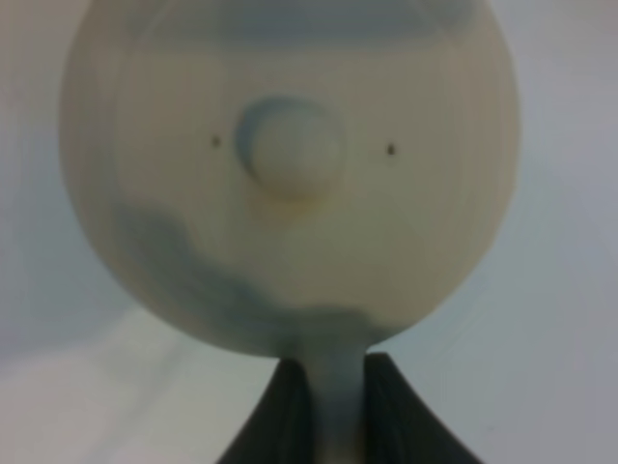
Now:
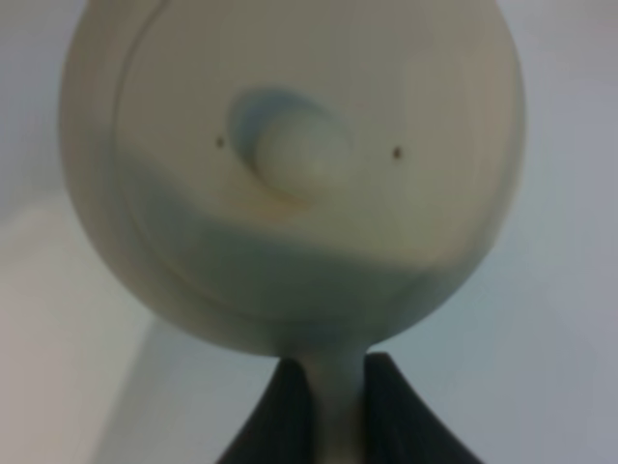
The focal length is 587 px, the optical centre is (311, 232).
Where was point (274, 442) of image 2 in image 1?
on the gripper
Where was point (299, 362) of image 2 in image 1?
on the gripper
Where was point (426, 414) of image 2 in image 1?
on the gripper
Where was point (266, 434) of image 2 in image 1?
on the gripper
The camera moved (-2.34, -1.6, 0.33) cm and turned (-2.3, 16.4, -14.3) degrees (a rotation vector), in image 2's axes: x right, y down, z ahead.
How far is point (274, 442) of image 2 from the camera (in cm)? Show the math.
In image 1: it moves with the camera, so can't triangulate
Depth by eye ≈ 8.5 cm
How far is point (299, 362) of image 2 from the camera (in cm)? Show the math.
In image 1: it moves with the camera, so can't triangulate
Depth by eye ≈ 11.2 cm
